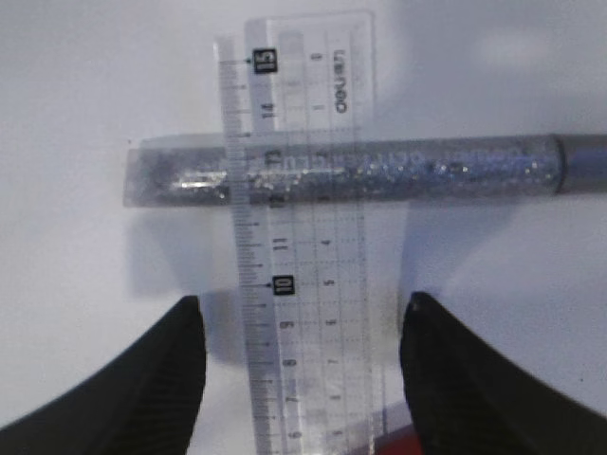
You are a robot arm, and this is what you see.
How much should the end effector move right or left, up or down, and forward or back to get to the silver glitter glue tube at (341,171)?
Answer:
1.0 centimeters to the right, 3.7 centimeters up, 0.0 centimeters forward.
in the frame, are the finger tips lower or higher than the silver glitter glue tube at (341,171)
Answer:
Lower.
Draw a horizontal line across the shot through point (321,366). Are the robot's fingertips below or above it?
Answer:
Above.
